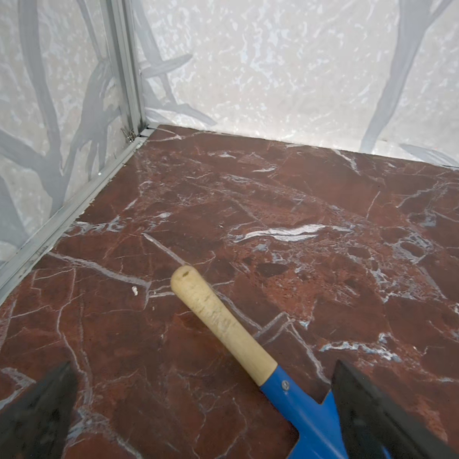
is the blue trowel left of the jaws
[A] Yes
[B] No
B
how far away is the blue trowel from the camera in this shot
[A] 4.3 centimetres
[B] 8.6 centimetres
[C] 34.2 centimetres
[D] 17.1 centimetres
D
